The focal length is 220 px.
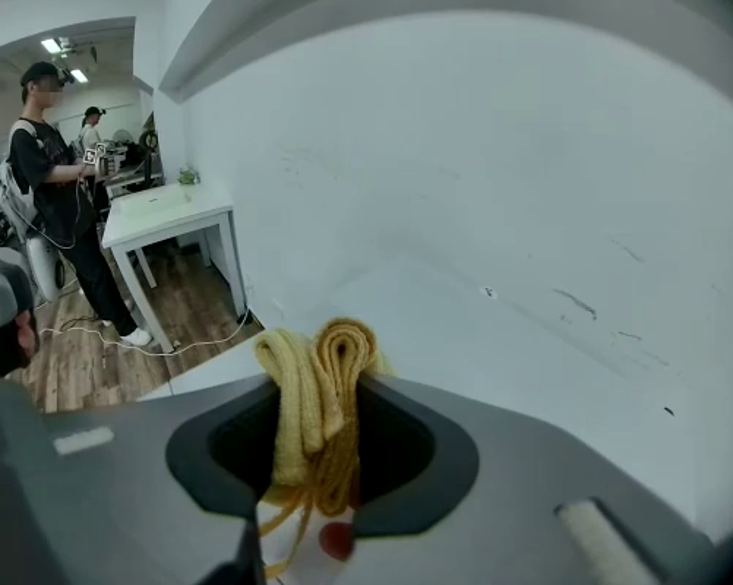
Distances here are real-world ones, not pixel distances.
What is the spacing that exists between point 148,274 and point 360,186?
190.7 centimetres

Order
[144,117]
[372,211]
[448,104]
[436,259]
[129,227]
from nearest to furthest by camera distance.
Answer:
[448,104] → [436,259] → [372,211] → [129,227] → [144,117]

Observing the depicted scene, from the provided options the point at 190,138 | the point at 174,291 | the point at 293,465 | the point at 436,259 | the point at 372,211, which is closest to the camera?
the point at 293,465

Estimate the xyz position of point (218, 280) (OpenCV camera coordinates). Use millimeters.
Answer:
(-1184, -81, 1531)

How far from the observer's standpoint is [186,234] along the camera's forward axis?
1.591m

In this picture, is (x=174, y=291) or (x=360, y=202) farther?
(x=174, y=291)

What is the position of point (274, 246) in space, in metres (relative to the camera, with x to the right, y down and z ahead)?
(-0.336, -0.167, 0.748)

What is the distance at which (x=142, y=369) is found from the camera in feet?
2.870

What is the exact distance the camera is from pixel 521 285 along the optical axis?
1.019 ft

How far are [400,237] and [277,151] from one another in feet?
1.480

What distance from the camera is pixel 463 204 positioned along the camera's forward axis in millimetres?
315

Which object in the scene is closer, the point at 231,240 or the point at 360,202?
the point at 360,202

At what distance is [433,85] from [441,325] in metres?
0.340

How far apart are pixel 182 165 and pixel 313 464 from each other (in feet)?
7.060

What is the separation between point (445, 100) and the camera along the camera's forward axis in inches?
9.96

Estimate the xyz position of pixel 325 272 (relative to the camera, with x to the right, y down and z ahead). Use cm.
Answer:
(-11.3, -5.5, 60.5)

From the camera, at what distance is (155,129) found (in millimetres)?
981

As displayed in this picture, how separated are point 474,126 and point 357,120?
8.56 inches

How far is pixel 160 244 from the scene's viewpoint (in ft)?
5.513

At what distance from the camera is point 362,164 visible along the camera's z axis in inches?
15.33

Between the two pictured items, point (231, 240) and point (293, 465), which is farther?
point (231, 240)

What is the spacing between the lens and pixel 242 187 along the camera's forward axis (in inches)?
29.40

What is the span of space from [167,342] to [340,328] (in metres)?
1.433
